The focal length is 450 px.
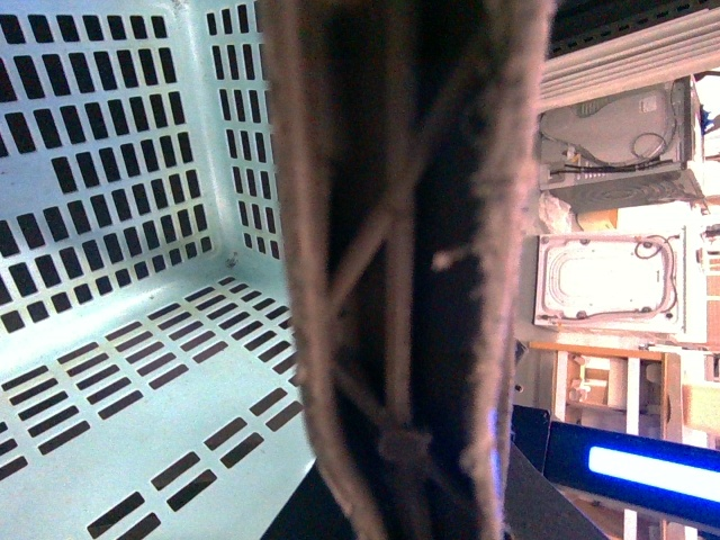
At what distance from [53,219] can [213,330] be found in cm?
11.7

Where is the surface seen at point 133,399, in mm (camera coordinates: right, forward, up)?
(-132, 259, -72)

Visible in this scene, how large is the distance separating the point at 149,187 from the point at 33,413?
153mm

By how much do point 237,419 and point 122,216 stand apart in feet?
0.518

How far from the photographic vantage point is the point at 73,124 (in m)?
0.260

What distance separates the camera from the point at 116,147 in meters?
0.280

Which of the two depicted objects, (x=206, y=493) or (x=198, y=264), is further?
(x=198, y=264)

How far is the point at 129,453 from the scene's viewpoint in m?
0.230

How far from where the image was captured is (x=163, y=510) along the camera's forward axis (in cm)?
20.5

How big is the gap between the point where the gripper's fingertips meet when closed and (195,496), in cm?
16.2

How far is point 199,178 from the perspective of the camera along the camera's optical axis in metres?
0.327

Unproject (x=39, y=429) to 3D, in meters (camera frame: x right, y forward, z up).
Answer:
(-0.175, 0.242, -0.084)

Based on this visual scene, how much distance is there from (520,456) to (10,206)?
11.60 inches

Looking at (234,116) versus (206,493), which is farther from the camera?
(234,116)

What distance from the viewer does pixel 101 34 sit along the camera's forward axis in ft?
0.838

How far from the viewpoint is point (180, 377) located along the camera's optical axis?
0.273 meters

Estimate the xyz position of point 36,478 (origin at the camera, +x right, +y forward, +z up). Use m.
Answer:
(-0.159, 0.218, -0.100)

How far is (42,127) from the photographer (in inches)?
9.85

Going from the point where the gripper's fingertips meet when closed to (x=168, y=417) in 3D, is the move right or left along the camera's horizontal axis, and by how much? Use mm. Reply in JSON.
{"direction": "left", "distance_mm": 116}

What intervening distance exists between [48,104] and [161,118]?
0.063m

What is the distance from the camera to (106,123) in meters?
0.272

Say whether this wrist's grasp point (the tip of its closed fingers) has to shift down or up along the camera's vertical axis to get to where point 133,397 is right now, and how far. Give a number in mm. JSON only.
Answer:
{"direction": "down", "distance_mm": 50}

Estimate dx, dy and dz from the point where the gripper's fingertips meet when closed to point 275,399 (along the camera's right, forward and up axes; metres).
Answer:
(-0.058, 0.156, -0.050)

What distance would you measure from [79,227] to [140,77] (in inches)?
4.00
